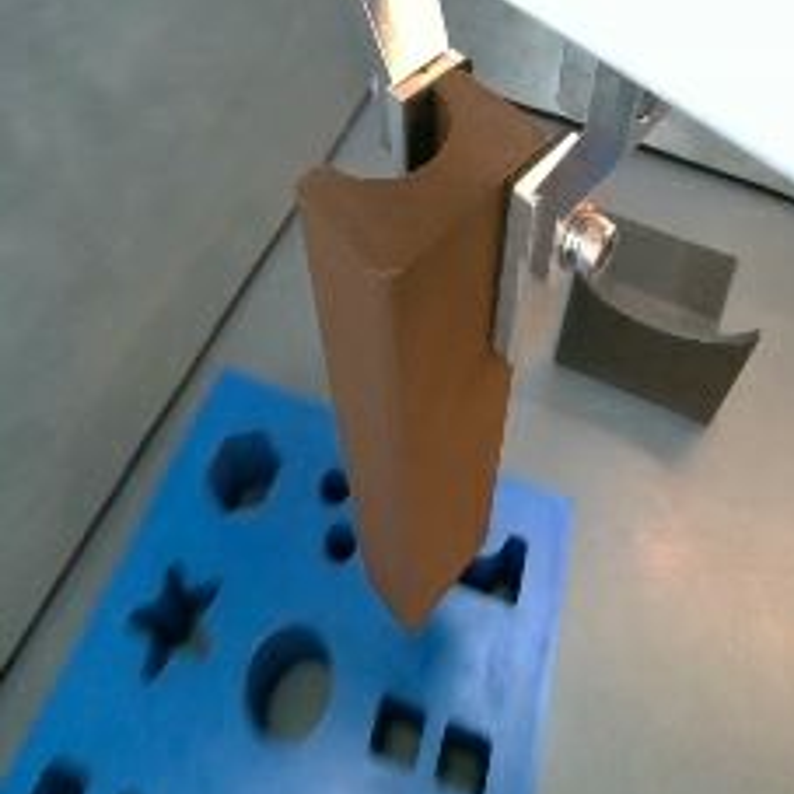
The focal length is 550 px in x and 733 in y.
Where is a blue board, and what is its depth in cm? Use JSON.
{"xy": [243, 575], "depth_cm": 28.8}
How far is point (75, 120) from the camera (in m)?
0.34
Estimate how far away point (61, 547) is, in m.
0.33
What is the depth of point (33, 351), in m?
0.32
